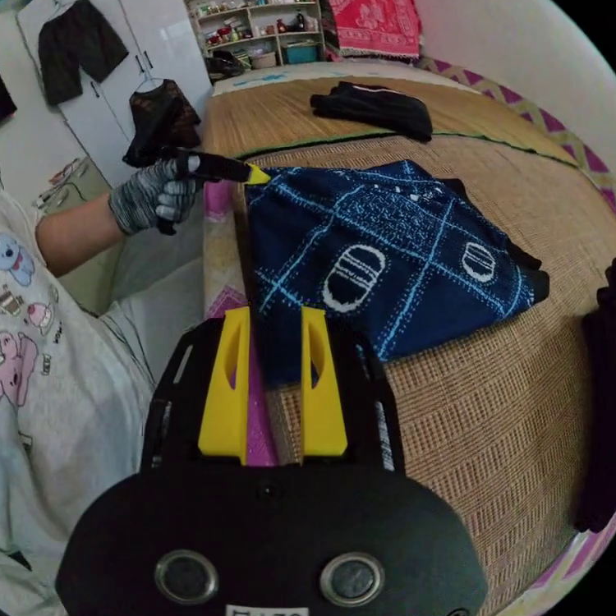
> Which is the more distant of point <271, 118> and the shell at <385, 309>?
Not in the image.
> Tell me how far into the scene point <384, 301> sits, measured from the camera.
Approximately 25.3 centimeters.
> What distance separates the garment at <380, 264> from the camera?
Approximately 27.2 centimeters.
